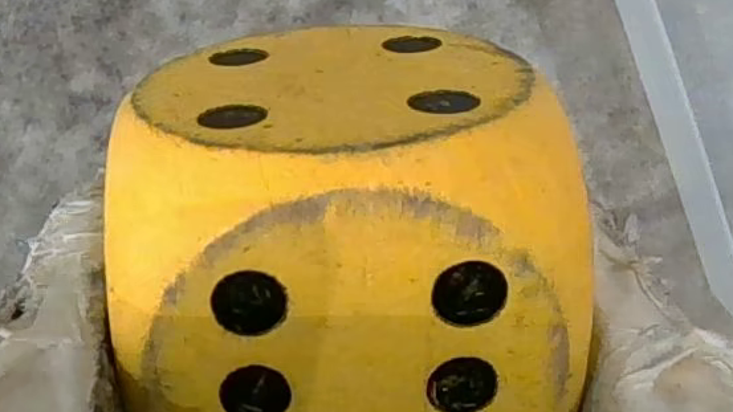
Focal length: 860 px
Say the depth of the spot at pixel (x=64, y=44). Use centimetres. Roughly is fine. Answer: 50 cm
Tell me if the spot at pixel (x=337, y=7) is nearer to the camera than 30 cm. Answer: no
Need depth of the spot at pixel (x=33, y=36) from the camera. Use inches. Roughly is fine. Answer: 20 in
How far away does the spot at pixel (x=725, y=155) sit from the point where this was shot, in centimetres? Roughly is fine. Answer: 54 cm
